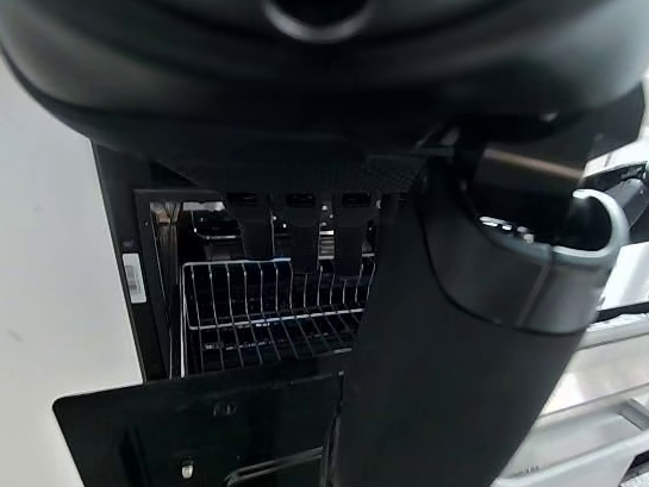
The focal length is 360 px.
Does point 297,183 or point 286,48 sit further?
point 297,183

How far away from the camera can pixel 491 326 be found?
0.194 feet

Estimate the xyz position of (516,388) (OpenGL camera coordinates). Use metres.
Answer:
(0.034, -0.026, -0.062)

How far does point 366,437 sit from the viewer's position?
0.08m

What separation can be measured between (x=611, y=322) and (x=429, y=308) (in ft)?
0.90

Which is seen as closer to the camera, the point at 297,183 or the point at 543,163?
the point at 543,163

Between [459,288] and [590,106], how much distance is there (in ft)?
0.11

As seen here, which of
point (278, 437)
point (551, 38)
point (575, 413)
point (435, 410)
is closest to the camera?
point (551, 38)

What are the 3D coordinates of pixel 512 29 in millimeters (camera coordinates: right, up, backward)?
(24, 27, -47)

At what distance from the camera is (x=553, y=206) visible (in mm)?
59

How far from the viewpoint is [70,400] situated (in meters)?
0.18

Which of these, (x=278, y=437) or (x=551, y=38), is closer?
(x=551, y=38)

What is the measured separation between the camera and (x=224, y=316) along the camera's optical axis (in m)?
0.49

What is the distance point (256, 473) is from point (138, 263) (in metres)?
0.19

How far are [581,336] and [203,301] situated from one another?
1.521ft

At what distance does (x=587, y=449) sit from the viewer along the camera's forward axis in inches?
11.83

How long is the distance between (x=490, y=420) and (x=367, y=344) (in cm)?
2.7

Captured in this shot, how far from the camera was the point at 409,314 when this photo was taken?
0.222ft

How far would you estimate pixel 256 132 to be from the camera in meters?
0.06

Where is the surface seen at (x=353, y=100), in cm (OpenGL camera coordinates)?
(0.4, 2.2, -5.6)

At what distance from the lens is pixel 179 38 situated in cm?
5.0

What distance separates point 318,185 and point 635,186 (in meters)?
0.40

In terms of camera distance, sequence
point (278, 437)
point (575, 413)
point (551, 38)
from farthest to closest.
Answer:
point (575, 413), point (278, 437), point (551, 38)
